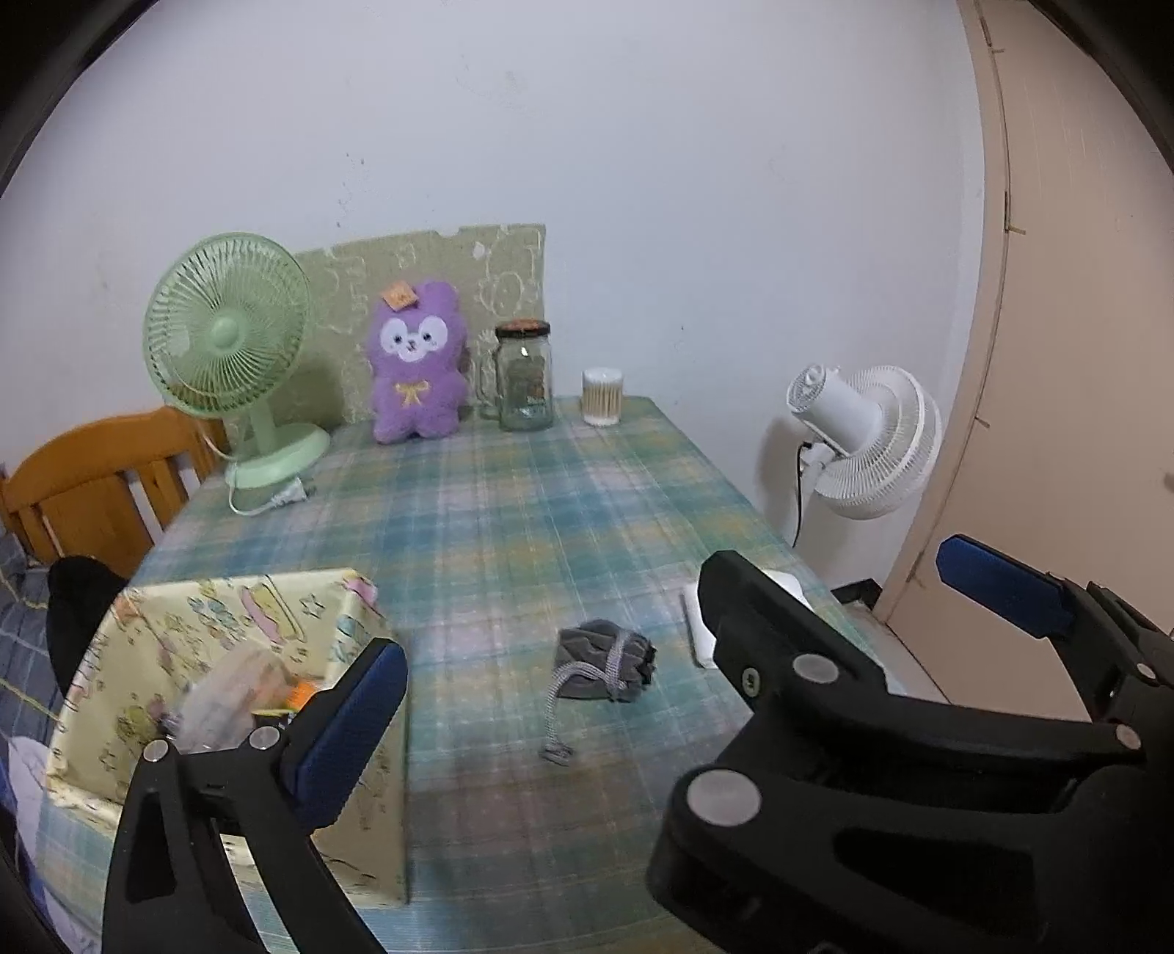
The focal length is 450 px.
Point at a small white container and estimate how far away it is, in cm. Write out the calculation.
Pixel: (601, 382)
Endpoints: (602, 368), (602, 425)
Apparent size = 425 - 368 = 57 px
True size ≈ 8.1 cm
Depth = focal length * true size / apparent size = 450 * 8.1 / 57 = 63.9 cm
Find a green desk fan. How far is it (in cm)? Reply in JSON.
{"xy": [230, 310], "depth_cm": 33.4}
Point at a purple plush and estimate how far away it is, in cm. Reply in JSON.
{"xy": [417, 343], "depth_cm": 53.5}
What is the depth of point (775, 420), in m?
0.844
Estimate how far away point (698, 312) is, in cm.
68.9
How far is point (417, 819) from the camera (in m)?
0.190
